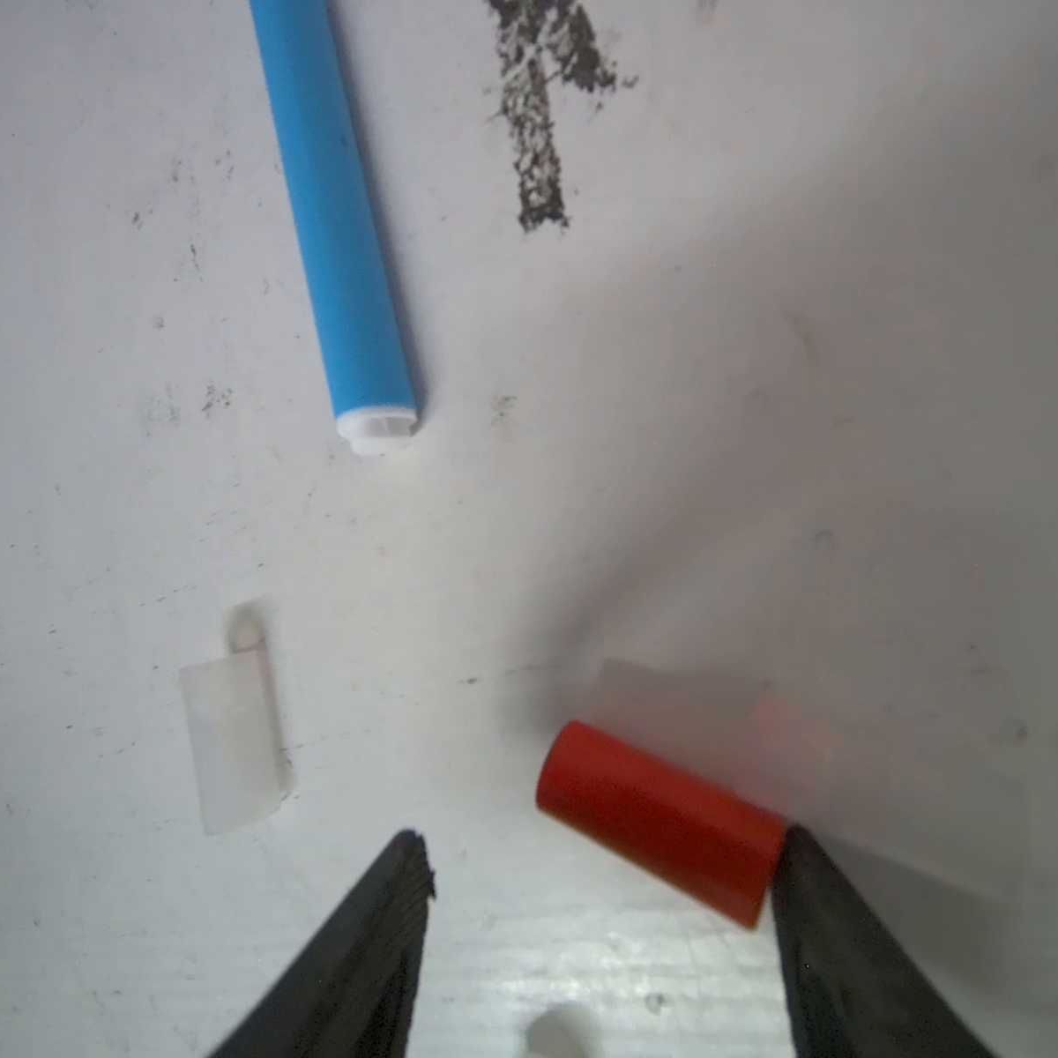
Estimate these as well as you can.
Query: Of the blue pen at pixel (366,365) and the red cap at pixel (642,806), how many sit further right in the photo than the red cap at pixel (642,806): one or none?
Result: None.
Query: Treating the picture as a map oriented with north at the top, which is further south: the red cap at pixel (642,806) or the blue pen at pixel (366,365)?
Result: The red cap.
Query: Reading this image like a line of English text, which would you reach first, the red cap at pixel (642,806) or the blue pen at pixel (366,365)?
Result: The blue pen.
